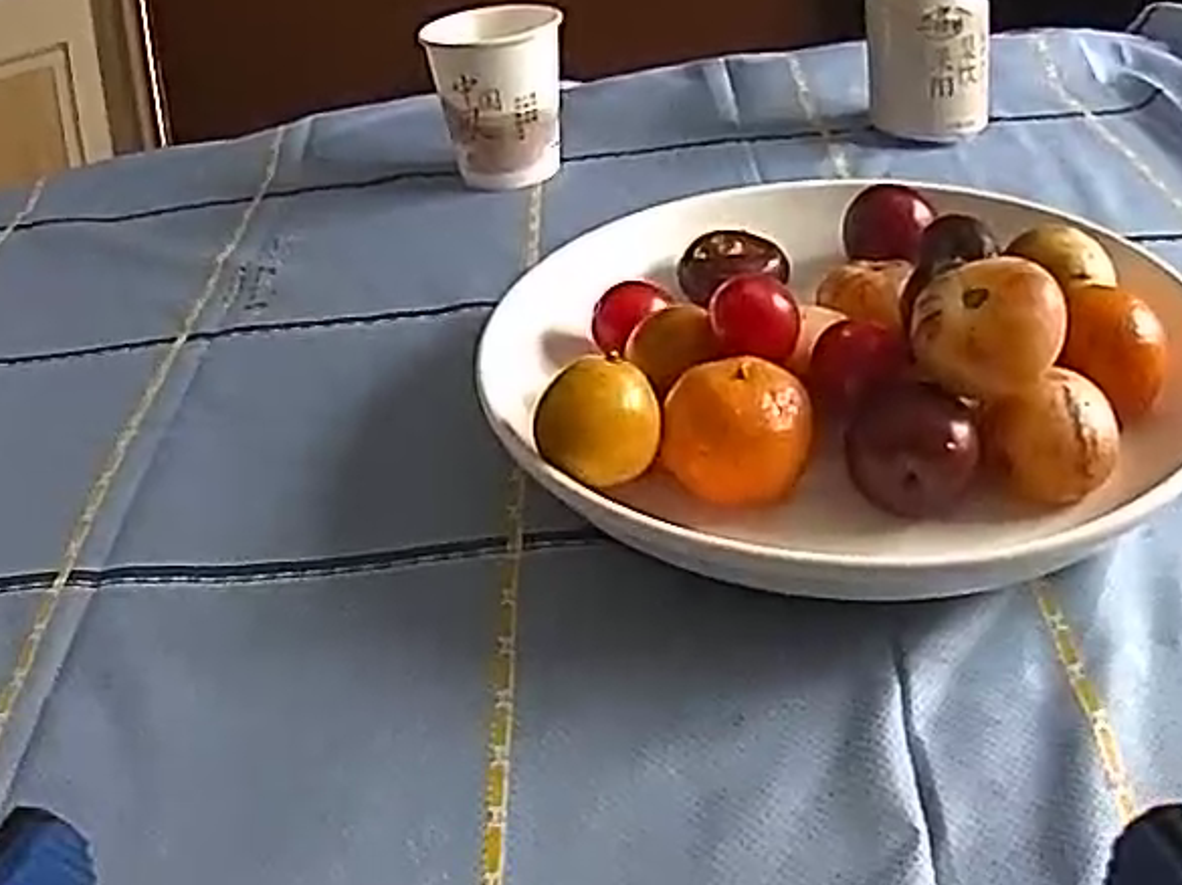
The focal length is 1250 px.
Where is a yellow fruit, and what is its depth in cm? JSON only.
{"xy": [599, 419], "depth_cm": 35.3}
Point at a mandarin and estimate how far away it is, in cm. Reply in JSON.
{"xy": [738, 427], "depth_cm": 35.7}
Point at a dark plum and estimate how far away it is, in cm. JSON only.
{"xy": [908, 451], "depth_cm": 35.1}
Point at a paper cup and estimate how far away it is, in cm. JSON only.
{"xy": [489, 93], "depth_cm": 59.9}
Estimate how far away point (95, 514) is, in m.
0.426
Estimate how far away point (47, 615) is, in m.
0.381
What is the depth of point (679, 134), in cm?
66.6
